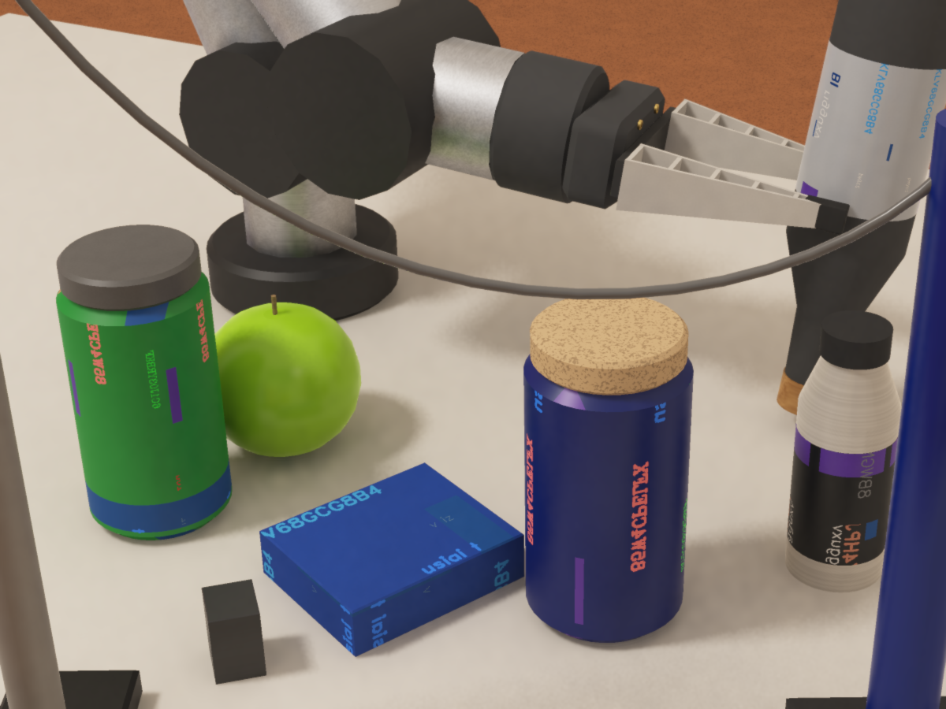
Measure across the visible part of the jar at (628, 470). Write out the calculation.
Actual span ≈ 6.9 cm
Edges: (524, 470), (688, 470)
Span in pixels = 688 - 524 = 164 px
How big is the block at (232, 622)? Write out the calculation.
Actual span ≈ 4.1 cm
Edges: (227, 583), (241, 679)
Span in pixels = sqrt((241 - 227)^2 + (679 - 583)^2) = 97 px
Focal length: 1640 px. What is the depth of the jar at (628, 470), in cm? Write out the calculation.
Distance = focal length * actual span / span in pixels = 1640 * 6.9 / 164 = 69.0 cm
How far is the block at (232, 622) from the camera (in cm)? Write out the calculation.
Distance = focal length * actual span / span in pixels = 1640 * 4.1 / 97 = 69.3 cm
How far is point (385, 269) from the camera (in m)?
0.998
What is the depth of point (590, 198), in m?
0.813
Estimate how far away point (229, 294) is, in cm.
98.8
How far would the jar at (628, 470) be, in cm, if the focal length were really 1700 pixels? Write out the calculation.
Distance = focal length * actual span / span in pixels = 1700 * 6.9 / 164 = 71.5 cm
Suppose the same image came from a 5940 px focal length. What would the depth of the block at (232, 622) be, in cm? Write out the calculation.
Distance = focal length * actual span / span in pixels = 5940 * 4.1 / 97 = 251.1 cm
